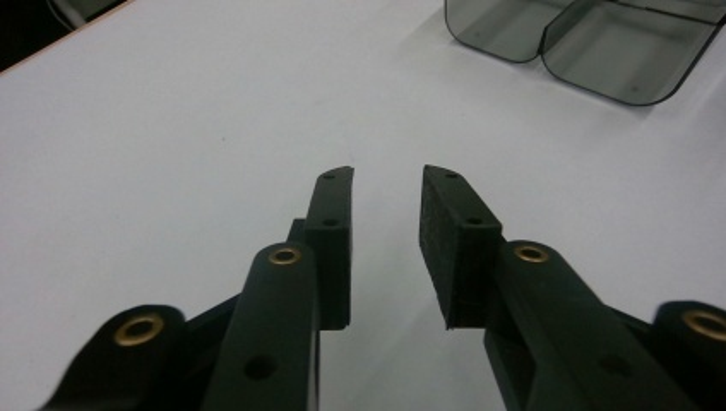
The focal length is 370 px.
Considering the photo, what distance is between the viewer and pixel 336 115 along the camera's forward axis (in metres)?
0.205

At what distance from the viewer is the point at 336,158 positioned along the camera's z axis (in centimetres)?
18.8

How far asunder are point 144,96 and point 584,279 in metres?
0.273

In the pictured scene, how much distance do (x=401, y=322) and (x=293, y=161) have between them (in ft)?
0.323

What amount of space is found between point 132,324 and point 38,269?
0.167 m

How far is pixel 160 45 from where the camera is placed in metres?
0.283

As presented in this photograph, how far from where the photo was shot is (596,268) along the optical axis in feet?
0.447

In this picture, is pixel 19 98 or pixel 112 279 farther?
pixel 19 98

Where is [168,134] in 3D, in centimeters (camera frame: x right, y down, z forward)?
(-11.5, -4.2, 22.1)

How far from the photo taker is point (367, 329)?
13.7cm

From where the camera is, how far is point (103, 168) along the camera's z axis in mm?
212

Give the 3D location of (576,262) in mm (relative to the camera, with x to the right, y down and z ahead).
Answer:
(81, 22, 139)

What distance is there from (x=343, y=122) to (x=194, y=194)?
86 mm

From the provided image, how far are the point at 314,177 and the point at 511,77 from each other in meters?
0.119

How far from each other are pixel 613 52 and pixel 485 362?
0.177 metres

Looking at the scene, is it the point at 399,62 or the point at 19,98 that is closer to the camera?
the point at 399,62

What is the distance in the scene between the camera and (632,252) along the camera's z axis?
0.450ft

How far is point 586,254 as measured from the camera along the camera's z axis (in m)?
0.140

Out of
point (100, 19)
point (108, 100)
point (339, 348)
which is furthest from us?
point (100, 19)

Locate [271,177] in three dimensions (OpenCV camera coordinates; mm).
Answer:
(-45, -14, 188)

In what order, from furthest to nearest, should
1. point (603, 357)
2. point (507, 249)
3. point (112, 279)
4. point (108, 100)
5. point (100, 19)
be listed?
point (100, 19), point (108, 100), point (112, 279), point (507, 249), point (603, 357)

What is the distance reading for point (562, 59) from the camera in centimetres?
19.9

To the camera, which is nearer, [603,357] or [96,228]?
[603,357]
